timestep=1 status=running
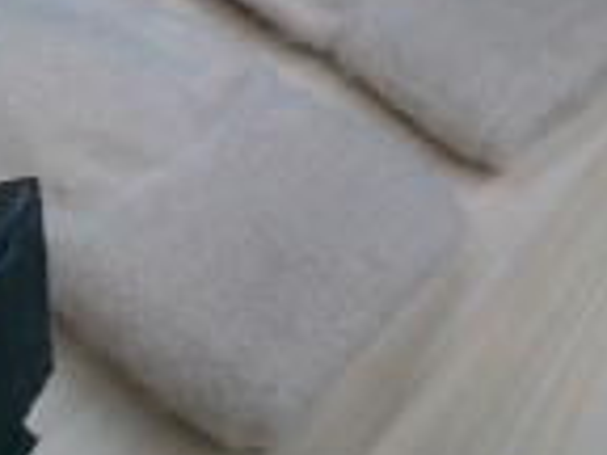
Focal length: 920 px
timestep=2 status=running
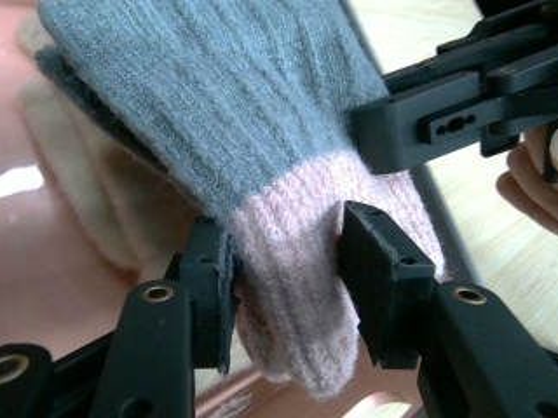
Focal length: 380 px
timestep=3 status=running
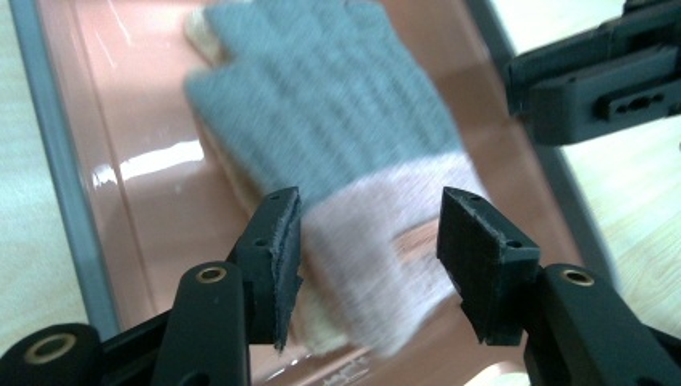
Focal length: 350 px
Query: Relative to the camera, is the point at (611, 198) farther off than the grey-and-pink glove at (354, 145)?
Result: Yep.
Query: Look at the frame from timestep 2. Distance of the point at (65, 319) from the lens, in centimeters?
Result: 15.6
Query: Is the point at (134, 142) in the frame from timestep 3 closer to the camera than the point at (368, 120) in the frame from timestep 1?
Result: Yep.
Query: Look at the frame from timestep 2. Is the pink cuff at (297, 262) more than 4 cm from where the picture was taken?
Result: Yep.
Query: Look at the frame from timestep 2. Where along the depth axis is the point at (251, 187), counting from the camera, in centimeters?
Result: 8.8
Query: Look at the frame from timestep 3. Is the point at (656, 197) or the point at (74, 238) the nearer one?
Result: point at (74, 238)
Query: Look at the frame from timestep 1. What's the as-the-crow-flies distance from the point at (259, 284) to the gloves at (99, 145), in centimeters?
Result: 4.7
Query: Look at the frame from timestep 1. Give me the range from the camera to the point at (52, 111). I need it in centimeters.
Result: 18.6
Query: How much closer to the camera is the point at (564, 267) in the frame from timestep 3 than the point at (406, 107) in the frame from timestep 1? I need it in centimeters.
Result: 15.0
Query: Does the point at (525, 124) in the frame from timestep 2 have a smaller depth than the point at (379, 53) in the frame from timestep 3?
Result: Yep.
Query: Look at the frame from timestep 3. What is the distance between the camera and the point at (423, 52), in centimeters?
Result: 22.0
